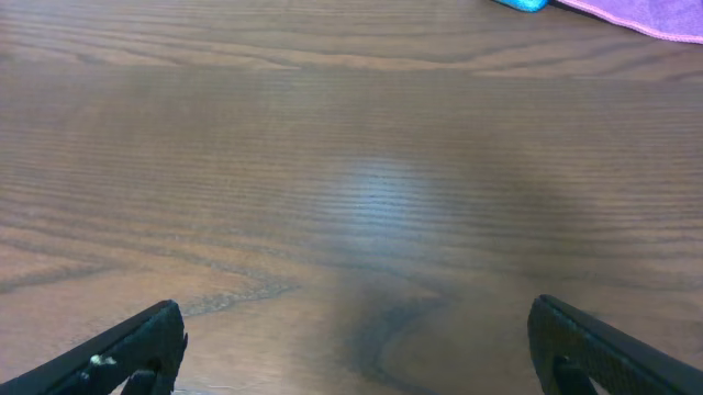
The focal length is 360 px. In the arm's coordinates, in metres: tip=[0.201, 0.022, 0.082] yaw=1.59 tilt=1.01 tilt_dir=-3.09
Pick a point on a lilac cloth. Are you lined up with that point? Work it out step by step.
Lilac cloth: at (667, 20)
Where the gripper would land if it went straight down: (357, 373)
Offset right in the picture ≈ 0.259 m
Offset up in the picture ≈ 0.264 m
Picture right, in the arm's axes = (cos(yaw), sin(yaw)) = (cos(1.59), sin(1.59)) = (-0.019, 1.000)
Picture up, in the arm's axes = (-sin(yaw), cos(yaw)) = (-1.000, -0.019)
Move = offset right · picture right + offset up · picture up = 0.259 · (-0.019, 1.000) + 0.264 · (-1.000, -0.019) = (-0.269, 0.254) m
Goal = tip + move = (0.201, 0.022) + (-0.269, 0.254) = (-0.068, 0.276) m
Distance to move = √((-0.269)² + 0.254²) = 0.370 m
Lined up (within 0.02 m)? 0.370 ≥ 0.02, so no
